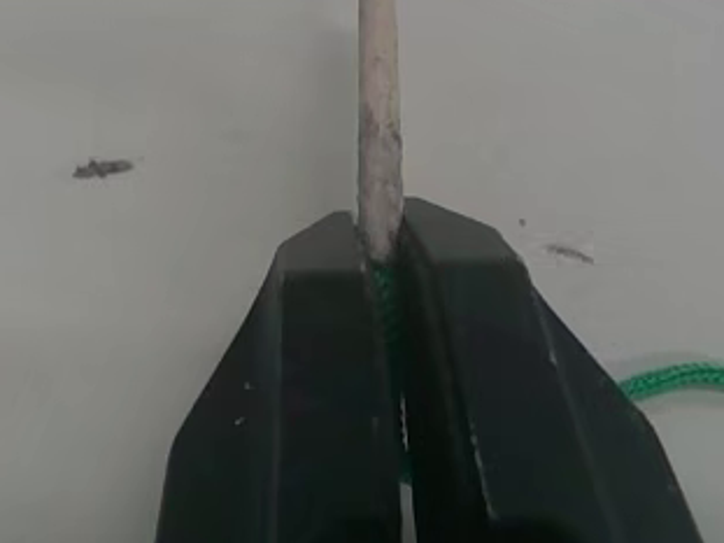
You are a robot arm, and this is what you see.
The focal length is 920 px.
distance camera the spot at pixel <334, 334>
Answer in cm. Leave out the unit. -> 7.1
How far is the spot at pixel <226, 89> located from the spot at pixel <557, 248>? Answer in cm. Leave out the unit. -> 4.9
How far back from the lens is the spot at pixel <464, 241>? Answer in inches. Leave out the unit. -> 3.3
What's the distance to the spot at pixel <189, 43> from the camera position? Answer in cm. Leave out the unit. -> 12.8
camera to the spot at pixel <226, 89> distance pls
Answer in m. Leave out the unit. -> 0.124
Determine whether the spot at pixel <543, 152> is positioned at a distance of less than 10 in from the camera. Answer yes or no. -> yes
